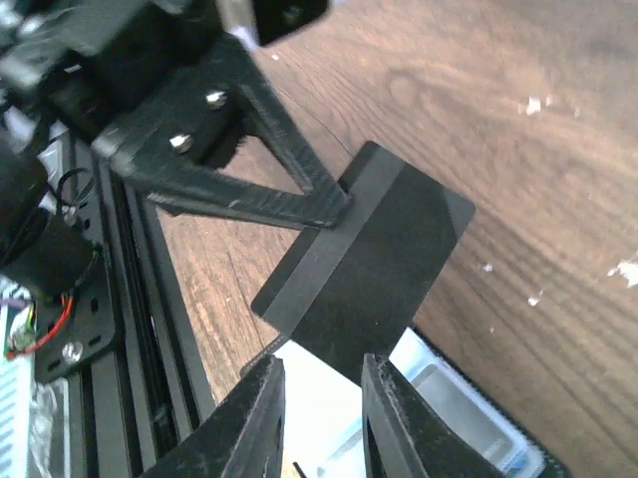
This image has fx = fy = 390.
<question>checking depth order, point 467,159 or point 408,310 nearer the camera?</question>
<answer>point 408,310</answer>
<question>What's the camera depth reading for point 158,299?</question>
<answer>31.8 cm</answer>
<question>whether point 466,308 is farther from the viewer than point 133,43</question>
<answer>yes</answer>
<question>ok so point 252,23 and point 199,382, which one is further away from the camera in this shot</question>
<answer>point 199,382</answer>
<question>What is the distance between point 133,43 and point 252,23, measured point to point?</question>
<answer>6.6 cm</answer>
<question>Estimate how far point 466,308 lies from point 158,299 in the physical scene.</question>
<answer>23.6 cm</answer>
